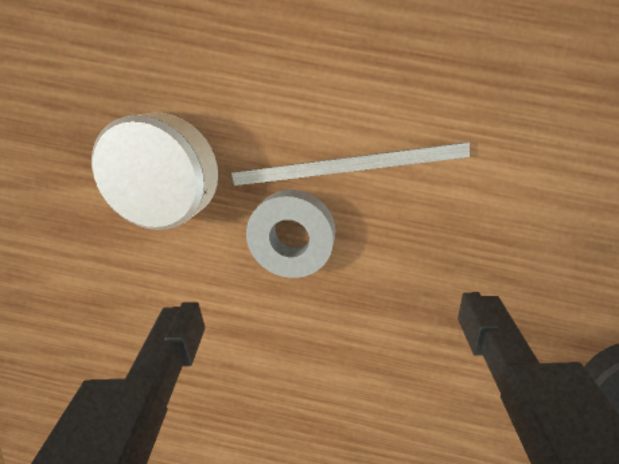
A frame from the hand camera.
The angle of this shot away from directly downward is 24°.
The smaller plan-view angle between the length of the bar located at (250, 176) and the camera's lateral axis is 10°.
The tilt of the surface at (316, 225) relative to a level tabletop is 0°.
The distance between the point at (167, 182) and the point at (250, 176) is 6cm.
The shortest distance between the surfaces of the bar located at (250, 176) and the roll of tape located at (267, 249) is 1cm.
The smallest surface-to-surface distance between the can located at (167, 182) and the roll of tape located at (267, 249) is 4cm.
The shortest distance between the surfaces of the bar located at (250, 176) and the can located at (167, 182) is 1cm.
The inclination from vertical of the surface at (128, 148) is 90°.
